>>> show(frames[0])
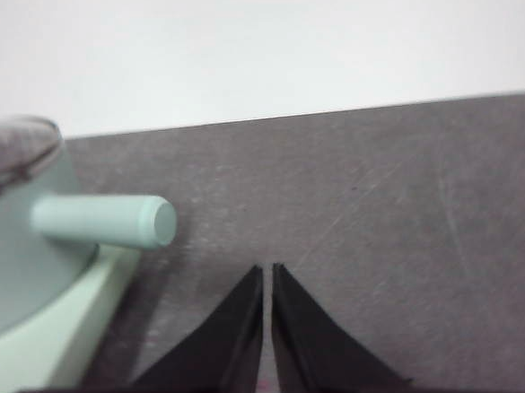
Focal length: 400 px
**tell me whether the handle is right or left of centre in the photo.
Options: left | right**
left

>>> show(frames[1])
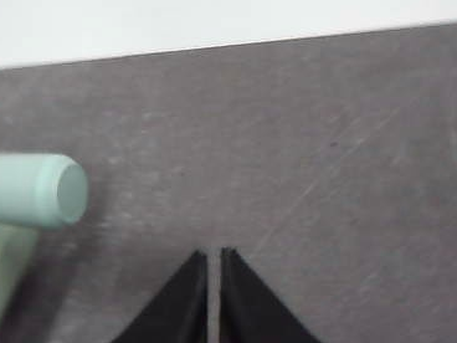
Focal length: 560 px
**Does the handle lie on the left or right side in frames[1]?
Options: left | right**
left

